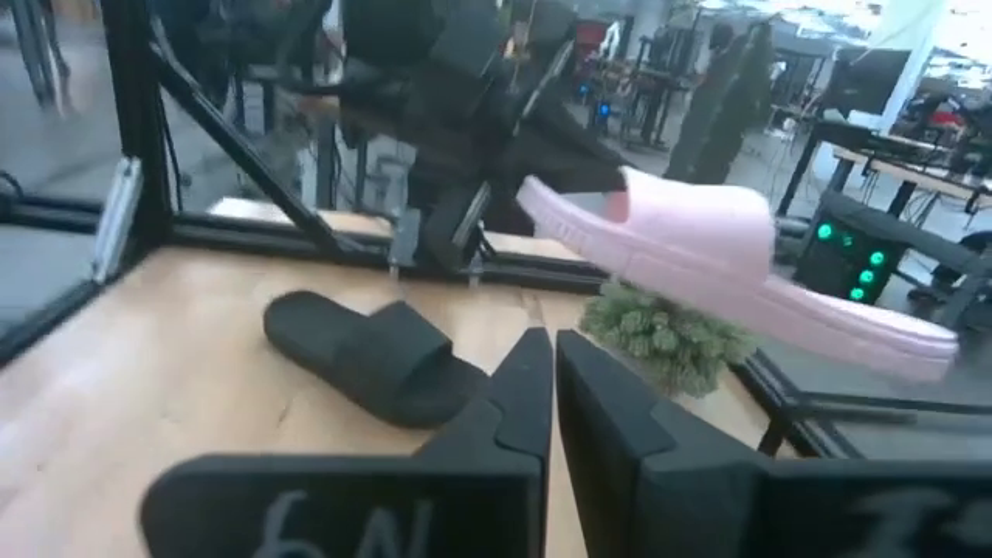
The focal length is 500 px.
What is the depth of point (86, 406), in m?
0.39
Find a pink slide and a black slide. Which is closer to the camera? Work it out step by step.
Pink slide: pixel (679, 239), depth: about 25.6 cm
Black slide: pixel (380, 355), depth: about 43.2 cm
Compare the depths: 25.6 < 43.2
Closer: pink slide
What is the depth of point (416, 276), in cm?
67.5
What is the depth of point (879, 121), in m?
3.33
